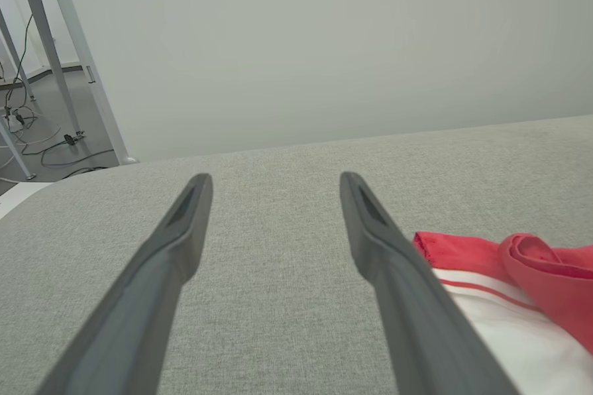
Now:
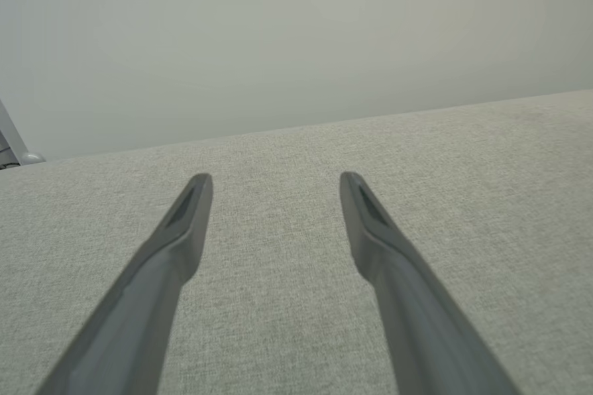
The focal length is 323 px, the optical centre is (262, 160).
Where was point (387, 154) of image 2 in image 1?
[414, 159]
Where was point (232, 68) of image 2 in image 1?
[293, 92]
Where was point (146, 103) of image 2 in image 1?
[222, 119]
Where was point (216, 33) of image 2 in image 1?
[282, 65]
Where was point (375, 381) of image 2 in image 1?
hidden
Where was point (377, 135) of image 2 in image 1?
[408, 146]
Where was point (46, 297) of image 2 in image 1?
hidden
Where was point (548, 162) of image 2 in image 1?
[538, 168]
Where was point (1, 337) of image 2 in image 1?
hidden
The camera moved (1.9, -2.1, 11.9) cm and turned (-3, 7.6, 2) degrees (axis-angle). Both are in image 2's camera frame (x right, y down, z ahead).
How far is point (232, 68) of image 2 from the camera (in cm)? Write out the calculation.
Match in image 1: (293, 92)
Lens distortion: small
With the camera's turn undone = (293, 92) rotated by (3, -7.6, -2) degrees = (247, 74)
Shift in x = 247 - 232 = 15 px
Pixels from centre = 247 - 262 = -15 px
Depth = (focal length · move right - pixels from centre · move ahead) / shift = (323 · 1.9 - (-15) · 11.9) / 15 = (613.7 - (-178.5)) / 15 = 792.2 / 15 = 52.8 cm
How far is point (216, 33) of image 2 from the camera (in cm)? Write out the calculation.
Match in image 1: (282, 65)
Lens distortion: small
With the camera's turn undone = (282, 65) rotated by (3, -7.6, -2) degrees = (235, 46)
Shift in x = 235 - 216 = 19 px
Pixels from centre = 235 - 262 = -27 px
Depth = (focal length · move right - pixels from centre · move ahead) / shift = (323 · 1.9 - (-27) · 11.9) / 19 = (613.7 - (-321.3)) / 19 = 935 / 19 = 49.2 cm
